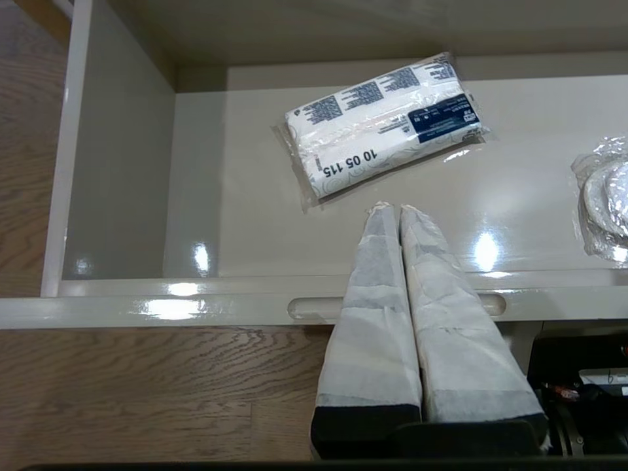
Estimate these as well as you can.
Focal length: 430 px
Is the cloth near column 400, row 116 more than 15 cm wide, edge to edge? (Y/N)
N.
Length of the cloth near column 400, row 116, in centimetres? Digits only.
18.7
